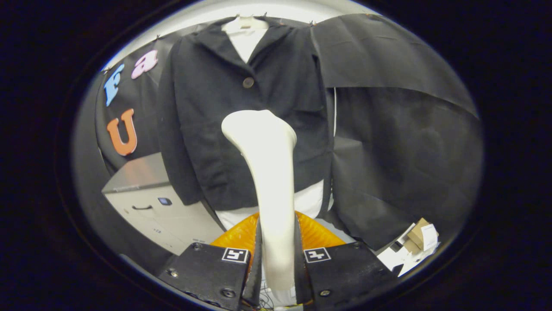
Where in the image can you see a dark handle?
[148,207]

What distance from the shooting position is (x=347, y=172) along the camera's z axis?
0.927 meters

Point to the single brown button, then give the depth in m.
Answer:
(248, 82), 0.240 m

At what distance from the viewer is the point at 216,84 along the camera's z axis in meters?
0.219

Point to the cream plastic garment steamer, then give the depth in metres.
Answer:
(269, 172), 0.117 metres

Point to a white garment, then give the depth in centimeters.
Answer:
[310,201], 39.2 centimeters

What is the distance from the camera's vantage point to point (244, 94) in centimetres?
24.9

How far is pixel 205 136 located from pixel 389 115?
0.745m

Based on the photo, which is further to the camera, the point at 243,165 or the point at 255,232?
the point at 243,165

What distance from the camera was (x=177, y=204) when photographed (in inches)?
11.00

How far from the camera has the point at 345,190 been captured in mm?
990

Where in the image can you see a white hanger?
(263,136)

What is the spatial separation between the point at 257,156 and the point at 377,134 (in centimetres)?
75.8

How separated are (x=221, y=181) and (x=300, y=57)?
1.290 ft

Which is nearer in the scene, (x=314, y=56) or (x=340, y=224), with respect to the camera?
(x=314, y=56)

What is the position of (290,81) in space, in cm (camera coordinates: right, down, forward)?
(2.5, -20.1, 27.6)

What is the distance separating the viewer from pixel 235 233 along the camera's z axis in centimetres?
9.0

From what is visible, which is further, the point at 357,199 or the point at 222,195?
the point at 357,199

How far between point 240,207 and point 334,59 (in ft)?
3.106

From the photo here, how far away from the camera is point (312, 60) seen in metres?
0.276

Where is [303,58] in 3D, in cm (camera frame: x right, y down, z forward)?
(6.0, -28.9, 26.2)

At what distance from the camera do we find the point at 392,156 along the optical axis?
561 millimetres
